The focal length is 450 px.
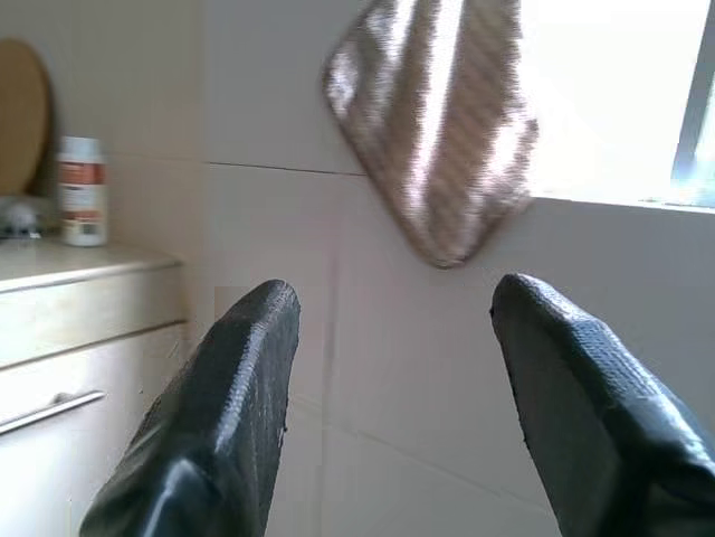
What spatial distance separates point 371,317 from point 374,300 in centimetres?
1.7

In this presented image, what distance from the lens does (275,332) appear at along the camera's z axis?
77 mm

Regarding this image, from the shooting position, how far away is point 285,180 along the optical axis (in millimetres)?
454

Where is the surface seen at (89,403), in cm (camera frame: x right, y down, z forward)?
(-29.2, 15.3, 49.0)

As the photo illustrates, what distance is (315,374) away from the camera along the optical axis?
0.466m

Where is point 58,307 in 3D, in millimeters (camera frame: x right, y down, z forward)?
(-297, 44, 447)

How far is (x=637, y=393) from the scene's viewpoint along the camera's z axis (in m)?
0.059

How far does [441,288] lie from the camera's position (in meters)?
0.373

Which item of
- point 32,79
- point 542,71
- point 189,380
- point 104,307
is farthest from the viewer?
point 32,79

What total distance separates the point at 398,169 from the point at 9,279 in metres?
0.366

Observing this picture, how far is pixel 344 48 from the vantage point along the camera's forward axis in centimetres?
35.8

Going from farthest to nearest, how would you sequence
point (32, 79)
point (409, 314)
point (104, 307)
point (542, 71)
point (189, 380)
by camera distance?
point (32, 79)
point (104, 307)
point (409, 314)
point (542, 71)
point (189, 380)

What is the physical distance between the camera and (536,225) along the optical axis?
0.328m

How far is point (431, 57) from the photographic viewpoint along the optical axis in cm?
33.9

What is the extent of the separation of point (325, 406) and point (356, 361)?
0.070 metres

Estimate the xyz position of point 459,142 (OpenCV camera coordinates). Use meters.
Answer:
(0.076, -0.090, 0.338)

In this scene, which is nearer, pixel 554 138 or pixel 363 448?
pixel 554 138

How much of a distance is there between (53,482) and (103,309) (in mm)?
187

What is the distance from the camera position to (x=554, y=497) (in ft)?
0.235

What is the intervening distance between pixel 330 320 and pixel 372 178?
14.8cm

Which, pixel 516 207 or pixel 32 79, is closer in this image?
pixel 516 207

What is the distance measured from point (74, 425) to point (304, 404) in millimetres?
247
